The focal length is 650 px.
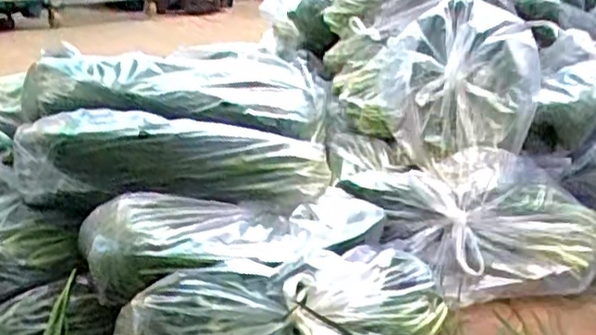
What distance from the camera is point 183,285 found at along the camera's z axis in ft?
2.460

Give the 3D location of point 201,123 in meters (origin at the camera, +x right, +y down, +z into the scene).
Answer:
(-0.135, -0.061, 0.908)

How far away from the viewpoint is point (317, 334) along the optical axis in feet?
2.469

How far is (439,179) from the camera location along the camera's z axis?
1109mm

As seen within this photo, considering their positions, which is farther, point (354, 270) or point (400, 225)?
point (400, 225)

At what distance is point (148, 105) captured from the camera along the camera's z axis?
93.1 cm

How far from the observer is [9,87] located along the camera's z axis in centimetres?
106.0

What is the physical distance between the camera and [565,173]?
45.22 inches

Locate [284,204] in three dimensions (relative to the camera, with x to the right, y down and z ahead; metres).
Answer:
(-0.019, 0.052, 0.931)

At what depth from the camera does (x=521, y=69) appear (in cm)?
114.8

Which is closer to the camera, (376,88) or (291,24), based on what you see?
(376,88)

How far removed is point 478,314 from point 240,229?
403mm

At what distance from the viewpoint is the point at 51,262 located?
845mm

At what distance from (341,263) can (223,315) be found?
177 mm

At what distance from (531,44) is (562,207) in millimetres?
325

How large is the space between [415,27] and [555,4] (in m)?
0.426

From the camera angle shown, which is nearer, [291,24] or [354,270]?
[354,270]

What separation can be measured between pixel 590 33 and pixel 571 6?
2.95 inches

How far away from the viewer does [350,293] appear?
0.820 metres

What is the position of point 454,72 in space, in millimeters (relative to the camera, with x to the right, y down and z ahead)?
(287, -173, 1191)

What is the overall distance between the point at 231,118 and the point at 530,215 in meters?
0.523

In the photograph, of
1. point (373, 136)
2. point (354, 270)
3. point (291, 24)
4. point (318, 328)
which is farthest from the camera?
point (291, 24)

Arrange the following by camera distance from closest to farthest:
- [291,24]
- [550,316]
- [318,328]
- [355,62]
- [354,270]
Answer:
[318,328]
[354,270]
[550,316]
[355,62]
[291,24]
